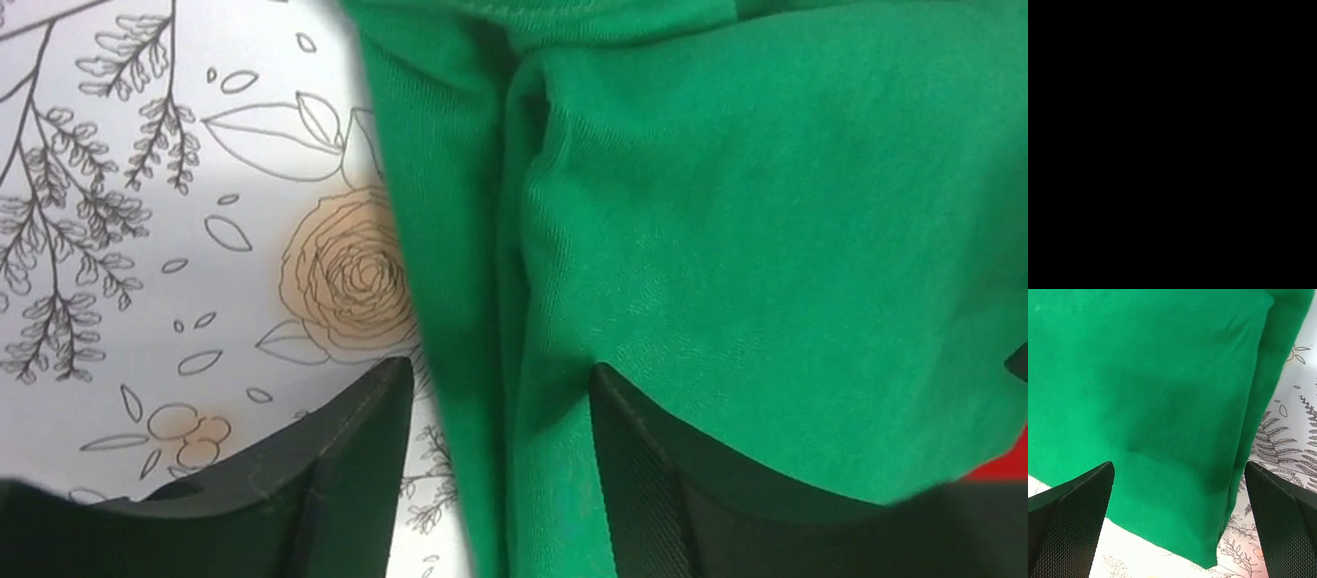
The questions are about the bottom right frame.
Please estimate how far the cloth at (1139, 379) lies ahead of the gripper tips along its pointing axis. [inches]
1.3 inches
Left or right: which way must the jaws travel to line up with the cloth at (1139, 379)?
Left
